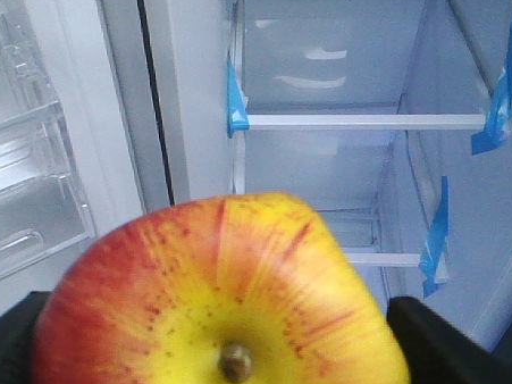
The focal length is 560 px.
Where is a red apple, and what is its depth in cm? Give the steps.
Position in the image: (203, 326)
Endpoints: (35, 339), (394, 339)
Apparent size = 394 - 35 = 359 px
Real size ≈ 6.0 cm
Distance = focal length · real size / apparent size = 560 · 6.0 / 359 = 9.4 cm
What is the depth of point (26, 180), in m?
0.307
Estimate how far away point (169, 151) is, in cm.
42.4
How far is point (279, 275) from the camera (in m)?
0.094
